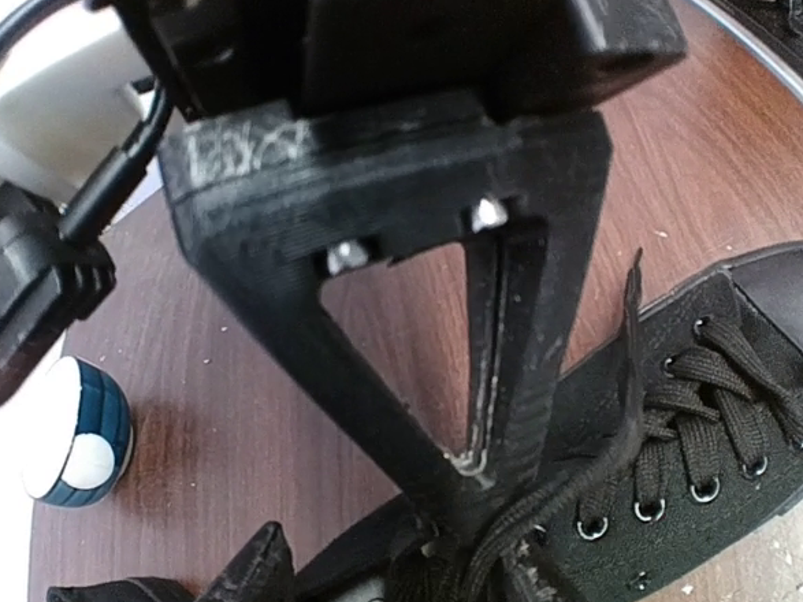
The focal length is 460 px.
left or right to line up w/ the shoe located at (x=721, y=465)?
Right

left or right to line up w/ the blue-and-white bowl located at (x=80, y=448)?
Left

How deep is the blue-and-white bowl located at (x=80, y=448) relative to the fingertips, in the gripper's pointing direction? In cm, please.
11.8 centimeters

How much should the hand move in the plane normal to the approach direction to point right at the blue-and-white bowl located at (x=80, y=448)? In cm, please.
19.8 centimeters left / 9.5 centimeters down

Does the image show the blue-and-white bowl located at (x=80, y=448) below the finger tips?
No

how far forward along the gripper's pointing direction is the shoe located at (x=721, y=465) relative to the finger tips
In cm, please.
0.8 centimeters

